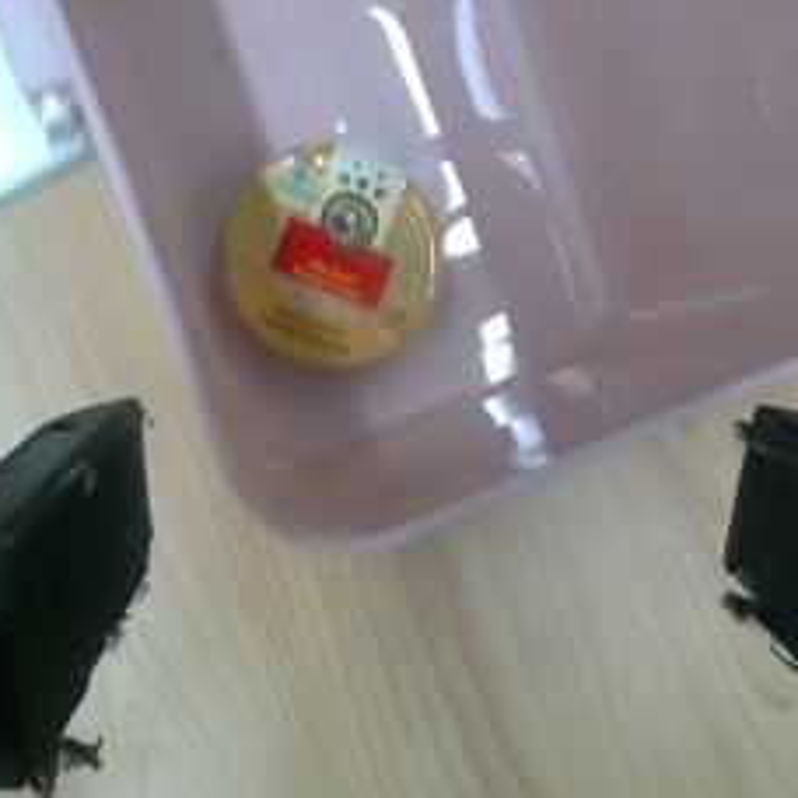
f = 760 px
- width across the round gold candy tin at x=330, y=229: 2.6in
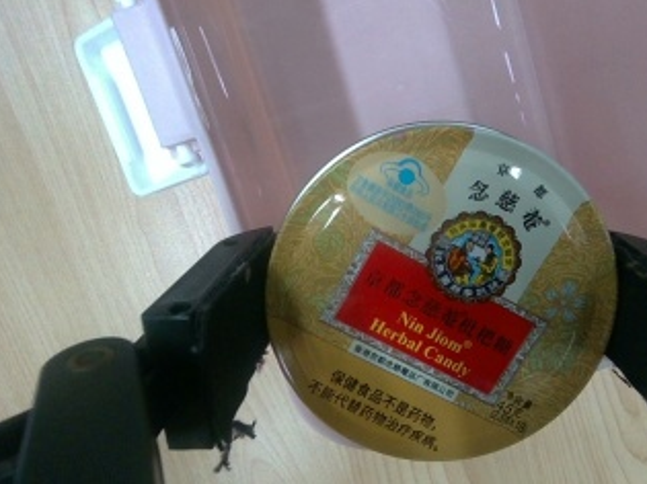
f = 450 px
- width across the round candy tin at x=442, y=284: 2.6in
